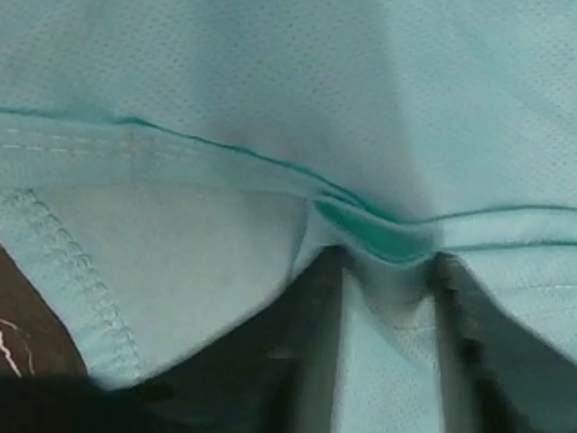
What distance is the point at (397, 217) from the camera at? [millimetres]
164 mm
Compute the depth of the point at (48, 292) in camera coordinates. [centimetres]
17.2 cm
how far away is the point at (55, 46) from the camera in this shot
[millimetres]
141 mm
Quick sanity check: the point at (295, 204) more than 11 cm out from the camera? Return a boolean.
true
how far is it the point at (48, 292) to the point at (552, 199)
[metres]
0.119 m
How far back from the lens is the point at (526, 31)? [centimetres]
14.2 cm
